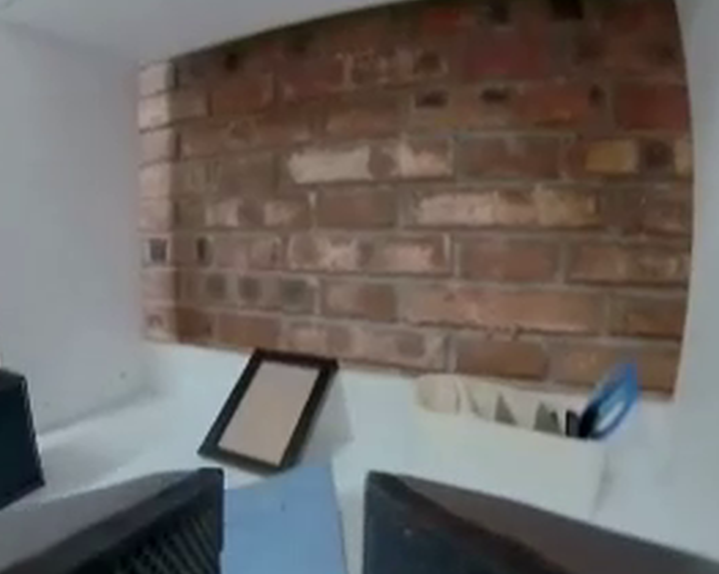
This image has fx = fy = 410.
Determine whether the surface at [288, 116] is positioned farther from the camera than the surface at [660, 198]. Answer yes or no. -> Yes
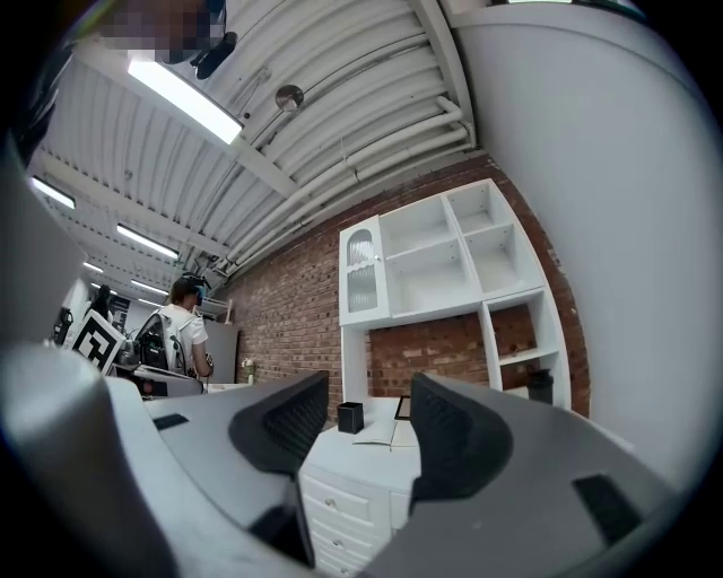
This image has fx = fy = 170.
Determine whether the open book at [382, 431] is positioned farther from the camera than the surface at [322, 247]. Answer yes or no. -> No
